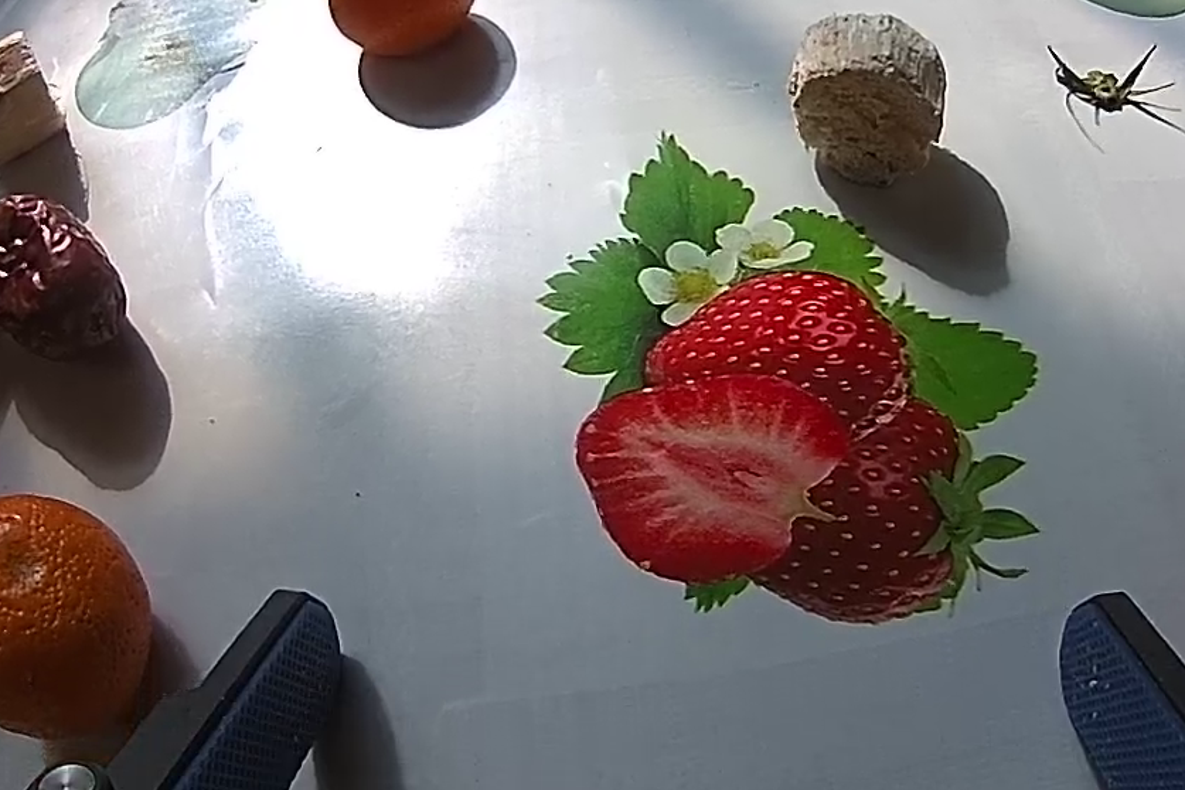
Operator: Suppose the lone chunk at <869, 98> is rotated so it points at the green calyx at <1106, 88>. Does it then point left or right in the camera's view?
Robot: right
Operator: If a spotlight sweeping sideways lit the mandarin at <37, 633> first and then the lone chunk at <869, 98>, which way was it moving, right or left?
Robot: right
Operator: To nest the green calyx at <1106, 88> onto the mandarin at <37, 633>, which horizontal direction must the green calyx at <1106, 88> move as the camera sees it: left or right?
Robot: left
